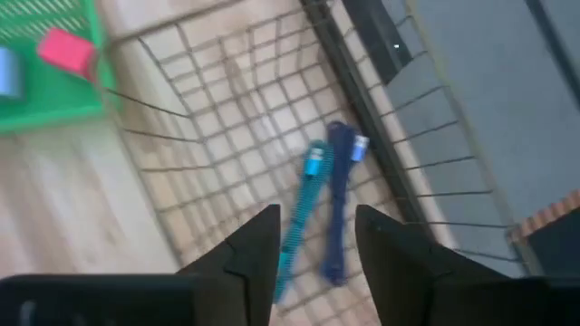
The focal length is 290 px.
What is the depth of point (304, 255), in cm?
31.3
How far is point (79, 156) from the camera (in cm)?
29.0
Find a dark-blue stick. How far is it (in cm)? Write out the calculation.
Position in the image: (337, 204)
Opposite edges: (334, 285), (342, 122)
Size in the image = sqrt((342 - 334)**2 + (285 - 122)**2) = 163 px
Real size ~ 17.4 cm
Distance from the camera = focal length * real size / size in the image = 290 * 17.4 / 163 = 31.0 cm
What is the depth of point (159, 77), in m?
0.307
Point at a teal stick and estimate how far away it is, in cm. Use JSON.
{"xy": [304, 213], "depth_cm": 30.5}
